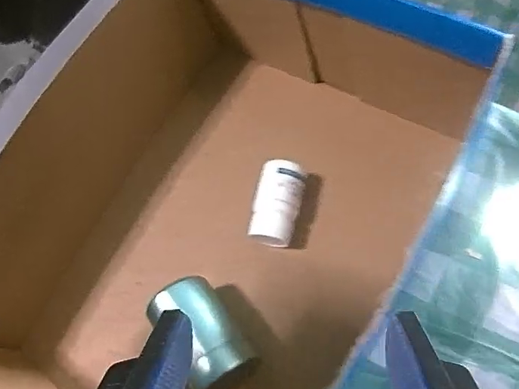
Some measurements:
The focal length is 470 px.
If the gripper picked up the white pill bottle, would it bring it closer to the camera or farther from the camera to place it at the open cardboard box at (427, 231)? closer
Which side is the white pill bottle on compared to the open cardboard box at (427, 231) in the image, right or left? left
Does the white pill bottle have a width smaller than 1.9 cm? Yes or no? no
